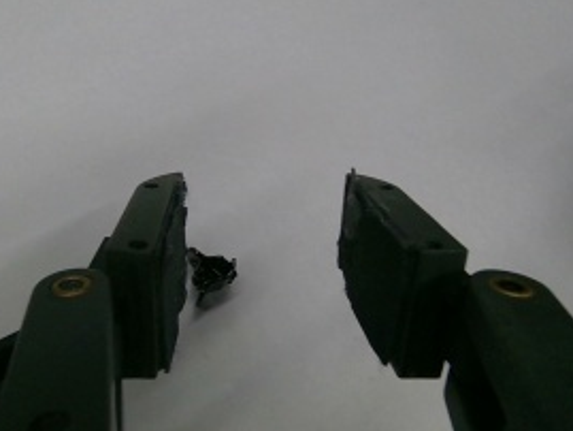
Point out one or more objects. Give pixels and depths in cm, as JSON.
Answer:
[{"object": "small black screw", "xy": [209, 272], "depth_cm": 13.1}]

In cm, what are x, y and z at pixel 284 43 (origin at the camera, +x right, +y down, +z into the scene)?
(-0.1, -7.1, 19.0)

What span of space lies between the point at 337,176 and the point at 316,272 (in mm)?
39

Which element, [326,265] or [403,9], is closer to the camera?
[326,265]

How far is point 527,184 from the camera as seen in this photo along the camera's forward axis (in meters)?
0.211

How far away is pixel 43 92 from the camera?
13.9 cm

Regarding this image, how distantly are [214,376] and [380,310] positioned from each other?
6.1 cm

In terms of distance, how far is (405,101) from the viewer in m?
0.204

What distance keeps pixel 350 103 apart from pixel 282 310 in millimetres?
93

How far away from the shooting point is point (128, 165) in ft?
0.459

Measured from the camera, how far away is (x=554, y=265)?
0.196 metres

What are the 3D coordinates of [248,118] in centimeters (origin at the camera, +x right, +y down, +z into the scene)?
(-1.4, -3.5, 16.6)

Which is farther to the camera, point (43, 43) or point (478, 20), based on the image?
point (478, 20)

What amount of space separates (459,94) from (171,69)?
5.23 inches

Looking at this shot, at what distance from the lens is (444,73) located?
0.732 feet

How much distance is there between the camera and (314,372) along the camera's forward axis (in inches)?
5.37

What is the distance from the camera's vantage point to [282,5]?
200 millimetres

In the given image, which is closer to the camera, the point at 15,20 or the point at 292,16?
the point at 15,20
